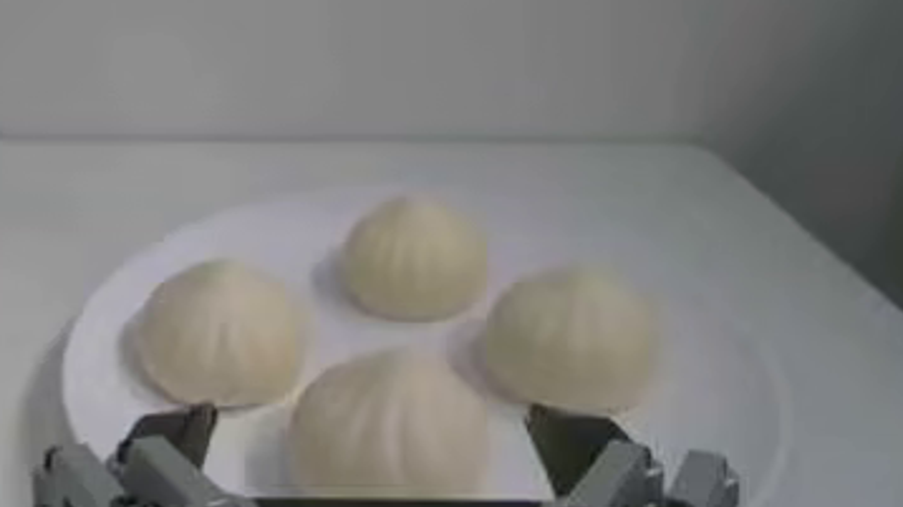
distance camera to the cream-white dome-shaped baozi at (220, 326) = 352 mm
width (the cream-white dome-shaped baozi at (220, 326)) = 79 mm
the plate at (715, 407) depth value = 364 mm
